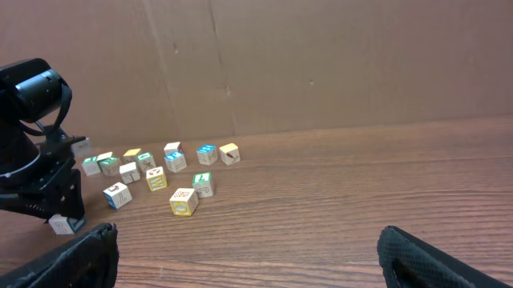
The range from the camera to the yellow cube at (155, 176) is 471 mm.
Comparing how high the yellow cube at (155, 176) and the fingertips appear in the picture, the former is higher.
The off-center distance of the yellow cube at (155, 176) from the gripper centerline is 180 mm to the left.
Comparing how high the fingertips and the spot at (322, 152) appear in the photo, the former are lower.
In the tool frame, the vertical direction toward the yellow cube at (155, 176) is down.
